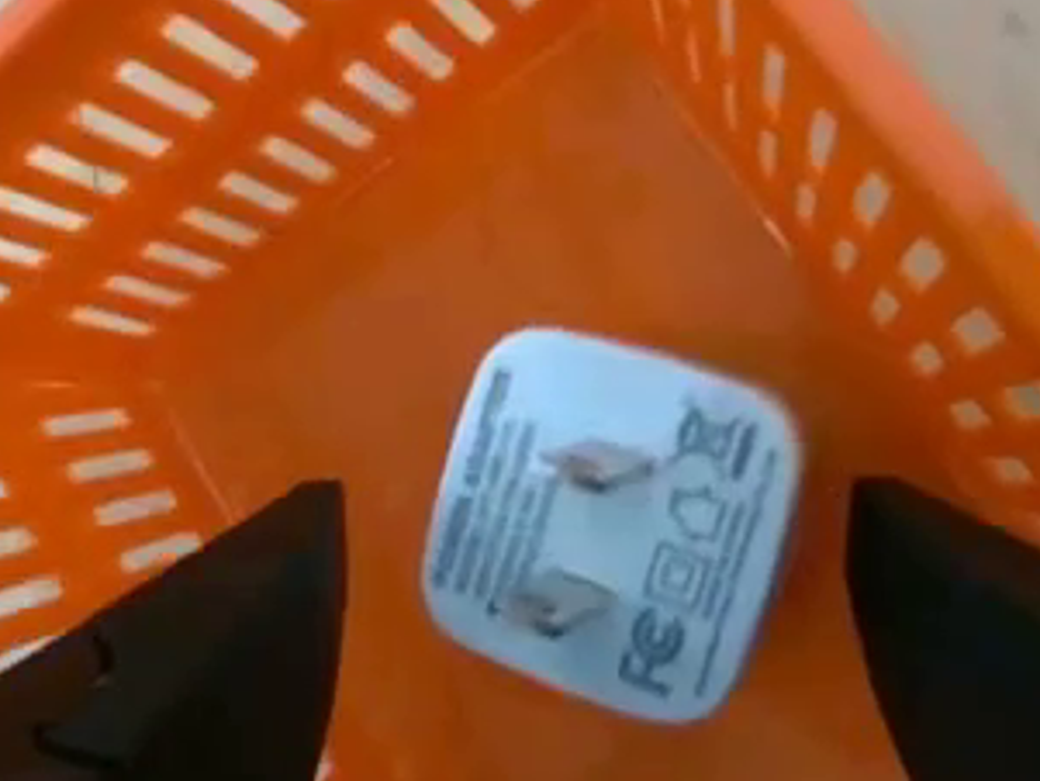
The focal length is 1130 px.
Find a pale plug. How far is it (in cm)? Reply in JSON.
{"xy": [606, 520], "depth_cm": 10.6}
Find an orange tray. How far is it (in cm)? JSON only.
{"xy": [60, 243], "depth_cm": 13.4}
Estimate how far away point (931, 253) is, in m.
0.089
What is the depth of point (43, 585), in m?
0.133
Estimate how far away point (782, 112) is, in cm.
10.2
